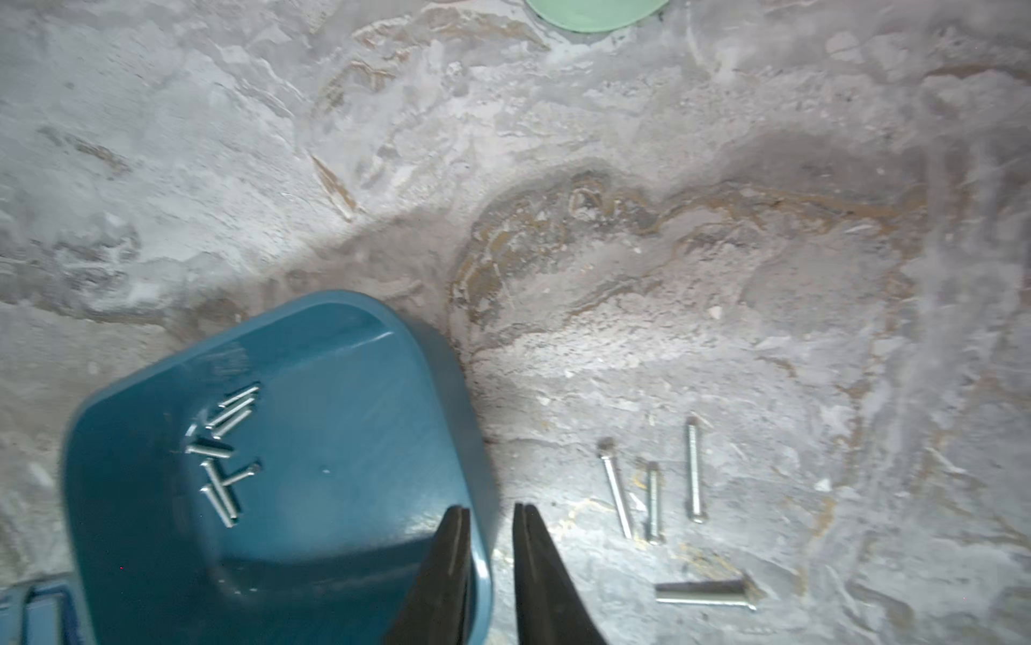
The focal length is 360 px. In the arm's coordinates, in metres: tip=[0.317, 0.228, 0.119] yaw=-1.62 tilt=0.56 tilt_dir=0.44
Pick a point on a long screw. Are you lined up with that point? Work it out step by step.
Long screw: pixel (607, 451)
Spot straight below the gripper: (553, 423)
Error right in the image ≈ 0.029 m
Error up in the image ≈ -0.012 m
Image right, in the arm's axes = (cos(yaw), sin(yaw)) = (cos(-1.62), sin(-1.62)) = (-0.049, -0.999)
Image up, in the arm's axes = (-sin(yaw), cos(yaw)) = (0.999, -0.049)
Move = error right · image right + error up · image up = 0.029 · (-0.049, -0.999) + (-0.012) · (0.999, -0.049) = (-0.013, -0.028) m
New position = tip + move = (0.317, 0.228) + (-0.013, -0.028) = (0.304, 0.200) m
Distance to move = √((-0.013)² + (-0.028)²) = 0.031 m
Lined up (within 0.02 m)? 0.031 ≥ 0.02, so no
